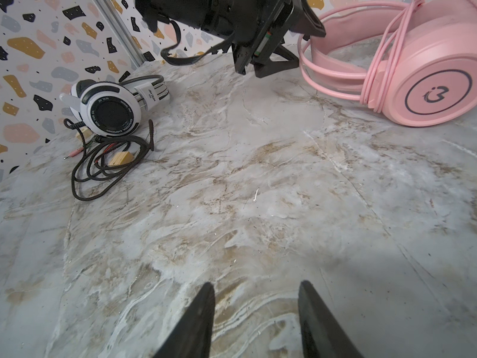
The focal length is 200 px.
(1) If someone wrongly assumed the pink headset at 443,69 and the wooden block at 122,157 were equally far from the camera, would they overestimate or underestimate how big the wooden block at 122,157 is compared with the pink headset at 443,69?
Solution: underestimate
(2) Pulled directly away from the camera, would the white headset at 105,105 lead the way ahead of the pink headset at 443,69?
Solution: yes
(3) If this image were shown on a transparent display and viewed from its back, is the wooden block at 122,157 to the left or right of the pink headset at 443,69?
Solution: right
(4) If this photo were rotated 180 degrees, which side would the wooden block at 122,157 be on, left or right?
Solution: right
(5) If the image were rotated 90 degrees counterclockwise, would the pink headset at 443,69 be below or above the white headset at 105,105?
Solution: above
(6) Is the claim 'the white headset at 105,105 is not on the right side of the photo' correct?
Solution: yes
